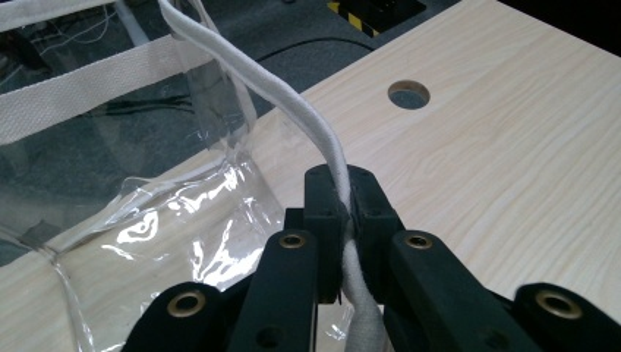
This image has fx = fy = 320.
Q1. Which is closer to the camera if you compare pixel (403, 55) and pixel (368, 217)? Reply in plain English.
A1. Pixel (368, 217), I think.

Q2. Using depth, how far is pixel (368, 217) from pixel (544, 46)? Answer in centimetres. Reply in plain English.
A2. 48.5 centimeters

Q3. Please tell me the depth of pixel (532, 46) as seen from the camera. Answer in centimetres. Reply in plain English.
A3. The camera is 41.9 centimeters from pixel (532, 46).

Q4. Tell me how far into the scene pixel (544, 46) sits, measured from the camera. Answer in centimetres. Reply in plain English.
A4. The camera is 41.8 centimeters from pixel (544, 46).

